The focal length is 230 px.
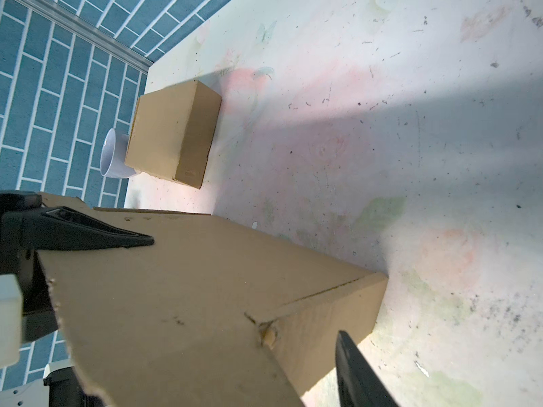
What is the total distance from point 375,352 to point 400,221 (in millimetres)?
112

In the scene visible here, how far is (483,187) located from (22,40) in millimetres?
951

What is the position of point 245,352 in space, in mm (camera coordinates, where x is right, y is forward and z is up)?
(-9, 82, -51)

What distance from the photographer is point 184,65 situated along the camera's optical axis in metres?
0.573

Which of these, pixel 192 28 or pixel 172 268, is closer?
pixel 172 268

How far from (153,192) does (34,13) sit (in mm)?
511

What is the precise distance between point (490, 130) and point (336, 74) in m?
0.165

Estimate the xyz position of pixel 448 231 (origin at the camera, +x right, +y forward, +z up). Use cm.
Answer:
(14.2, 17.7, -2.1)

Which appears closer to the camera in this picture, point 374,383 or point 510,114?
point 374,383

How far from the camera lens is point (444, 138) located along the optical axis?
191mm

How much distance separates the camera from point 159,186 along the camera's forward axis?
1.838 ft

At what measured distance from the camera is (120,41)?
2.367 ft

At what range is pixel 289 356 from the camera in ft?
0.368

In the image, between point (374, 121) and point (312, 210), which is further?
point (312, 210)

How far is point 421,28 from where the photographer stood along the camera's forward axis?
0.721ft

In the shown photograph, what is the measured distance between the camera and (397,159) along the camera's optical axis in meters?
0.213

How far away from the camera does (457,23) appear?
200 millimetres
